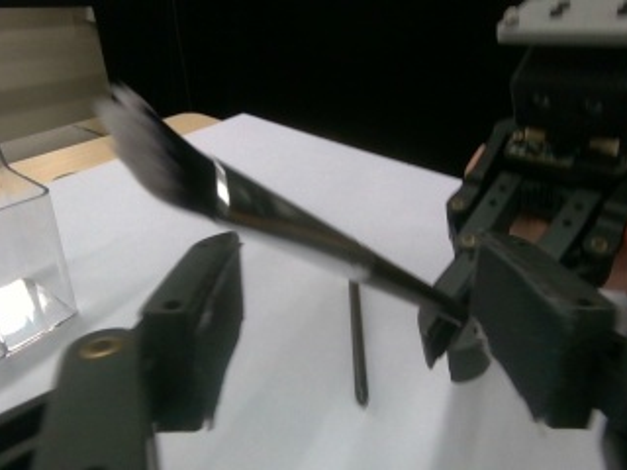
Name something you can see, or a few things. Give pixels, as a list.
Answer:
- brush [294, 230]

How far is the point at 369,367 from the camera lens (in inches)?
9.98

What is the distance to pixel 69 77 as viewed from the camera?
1.54m

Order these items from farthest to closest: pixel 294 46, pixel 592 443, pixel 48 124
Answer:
pixel 48 124 → pixel 294 46 → pixel 592 443

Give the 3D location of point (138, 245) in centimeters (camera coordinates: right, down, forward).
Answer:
(-13.5, 0.8, 32.7)

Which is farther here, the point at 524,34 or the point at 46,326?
the point at 46,326

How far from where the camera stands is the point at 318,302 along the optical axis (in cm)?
29.5

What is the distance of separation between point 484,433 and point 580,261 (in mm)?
118

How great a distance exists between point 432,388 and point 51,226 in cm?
22.7

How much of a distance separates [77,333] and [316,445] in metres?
0.15

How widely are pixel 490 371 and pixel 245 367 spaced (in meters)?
0.15

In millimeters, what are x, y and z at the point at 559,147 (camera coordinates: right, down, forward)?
(106, -38, 181)

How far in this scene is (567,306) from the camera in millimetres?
67

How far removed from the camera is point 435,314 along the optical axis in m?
0.14

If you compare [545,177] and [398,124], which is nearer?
[545,177]

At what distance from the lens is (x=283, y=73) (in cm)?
115.7

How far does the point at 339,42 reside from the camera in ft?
3.32

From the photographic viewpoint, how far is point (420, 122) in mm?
970
